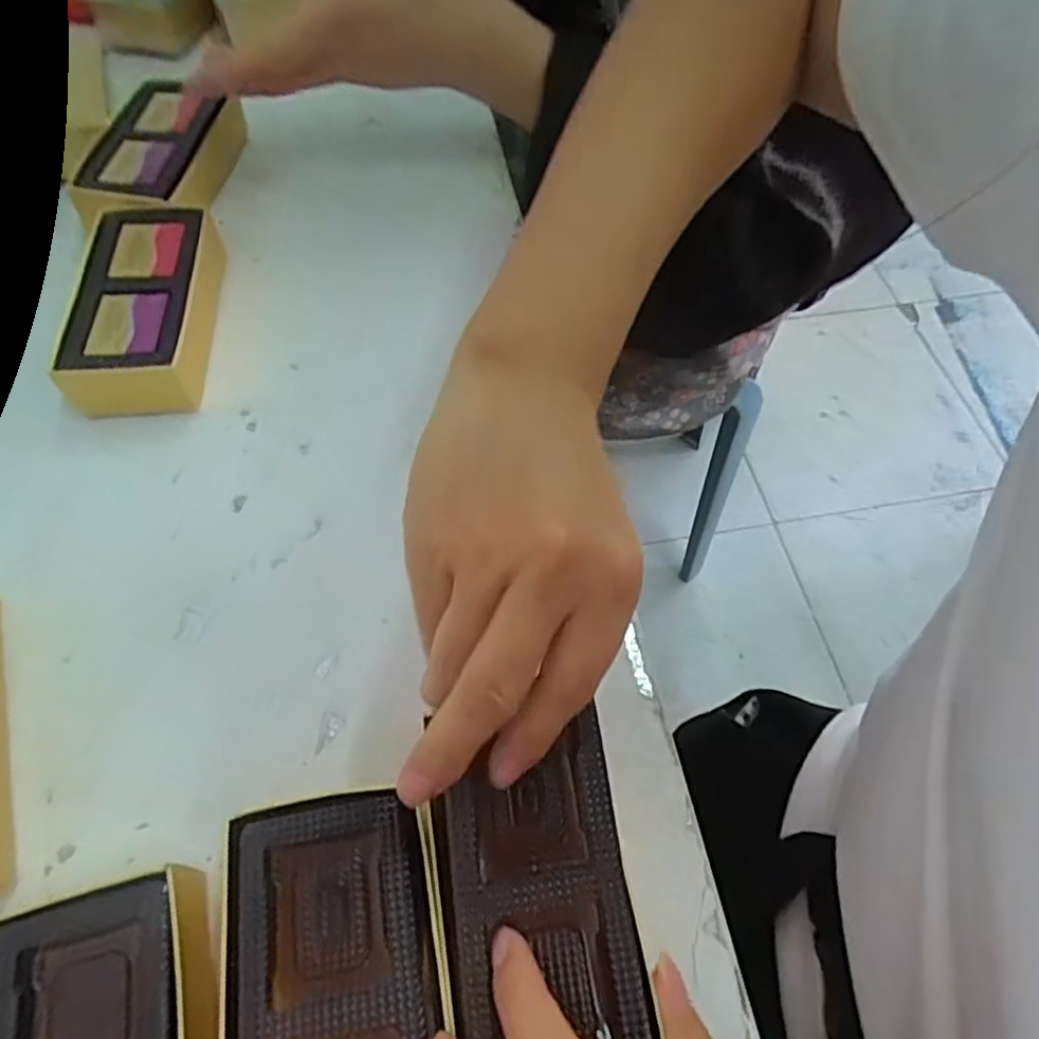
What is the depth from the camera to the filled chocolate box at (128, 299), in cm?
34.0
